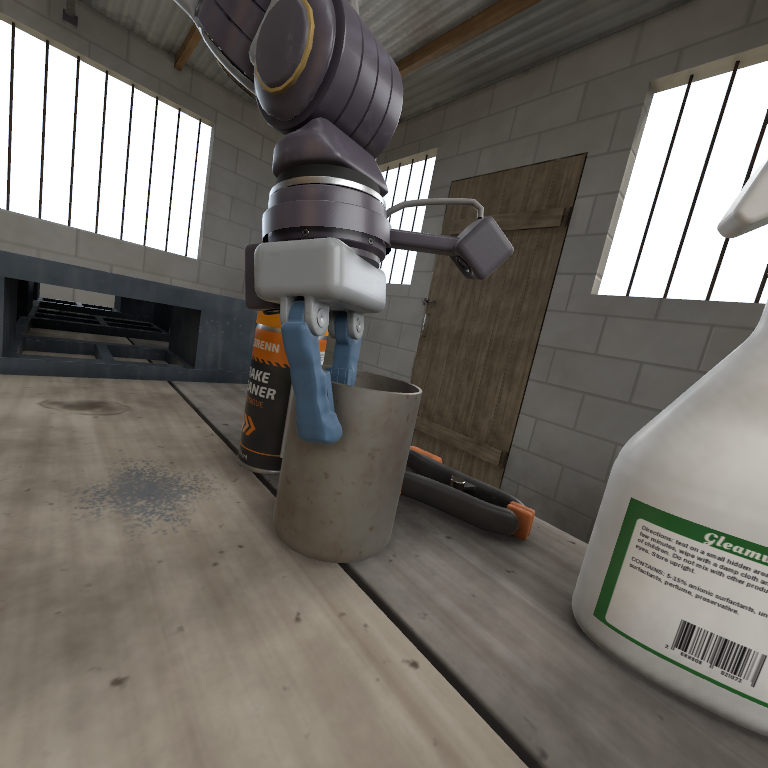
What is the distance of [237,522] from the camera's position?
23.7 centimetres

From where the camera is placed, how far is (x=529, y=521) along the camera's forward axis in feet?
0.915

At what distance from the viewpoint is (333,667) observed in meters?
0.151

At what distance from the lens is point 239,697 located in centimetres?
13.3

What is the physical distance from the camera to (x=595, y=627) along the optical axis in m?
0.190

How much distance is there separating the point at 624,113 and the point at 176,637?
2.486 metres

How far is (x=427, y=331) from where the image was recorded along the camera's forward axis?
8.472 ft

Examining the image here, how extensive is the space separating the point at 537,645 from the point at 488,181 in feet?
8.522

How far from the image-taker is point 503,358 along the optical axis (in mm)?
2138

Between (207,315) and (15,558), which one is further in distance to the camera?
(207,315)

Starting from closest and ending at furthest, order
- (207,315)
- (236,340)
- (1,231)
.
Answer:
(207,315)
(236,340)
(1,231)

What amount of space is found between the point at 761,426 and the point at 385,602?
200 millimetres

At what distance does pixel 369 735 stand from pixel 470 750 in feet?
0.125

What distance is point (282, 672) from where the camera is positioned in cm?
14.5

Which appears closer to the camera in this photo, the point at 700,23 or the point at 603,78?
the point at 700,23

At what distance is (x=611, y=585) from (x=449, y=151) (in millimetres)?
2934

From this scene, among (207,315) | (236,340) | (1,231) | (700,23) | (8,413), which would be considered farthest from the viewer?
(1,231)

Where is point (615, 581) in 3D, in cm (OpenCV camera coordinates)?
(12.1, 10.3, 18.3)

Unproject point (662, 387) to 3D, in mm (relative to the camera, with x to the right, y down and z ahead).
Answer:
(1253, 16, 1577)

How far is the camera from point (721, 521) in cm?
15.8

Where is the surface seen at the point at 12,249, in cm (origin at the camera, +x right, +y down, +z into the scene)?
(-246.2, -89.1, 232.2)

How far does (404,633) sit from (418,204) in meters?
0.228

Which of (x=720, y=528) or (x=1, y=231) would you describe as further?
(x=1, y=231)
